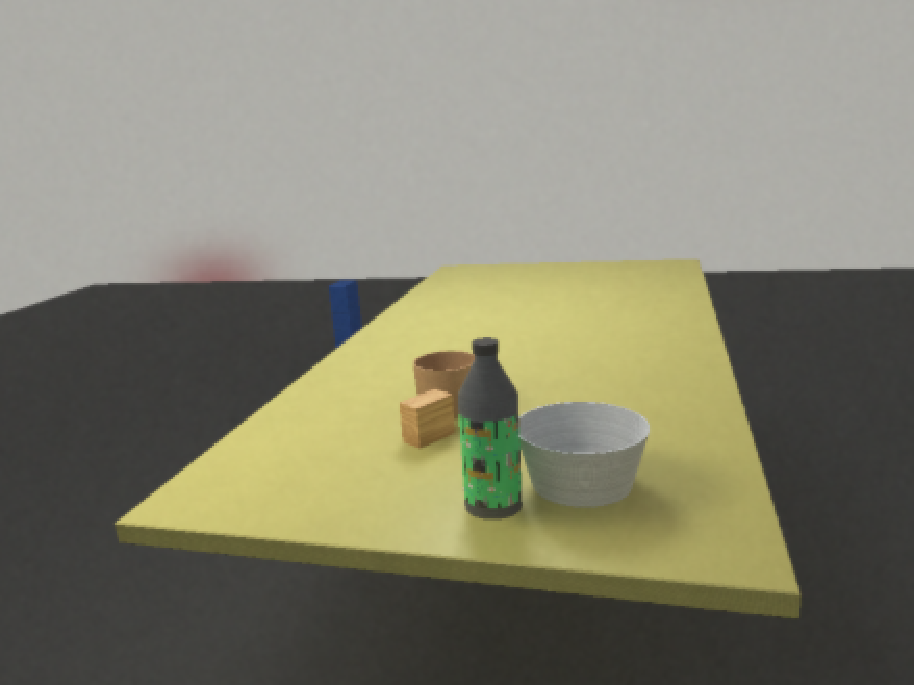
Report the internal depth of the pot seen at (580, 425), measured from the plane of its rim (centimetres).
7.6 cm
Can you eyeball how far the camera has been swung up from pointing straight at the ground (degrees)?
73°
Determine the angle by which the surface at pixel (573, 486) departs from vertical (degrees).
14°
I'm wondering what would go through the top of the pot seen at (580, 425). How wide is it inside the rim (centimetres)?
15.8 cm
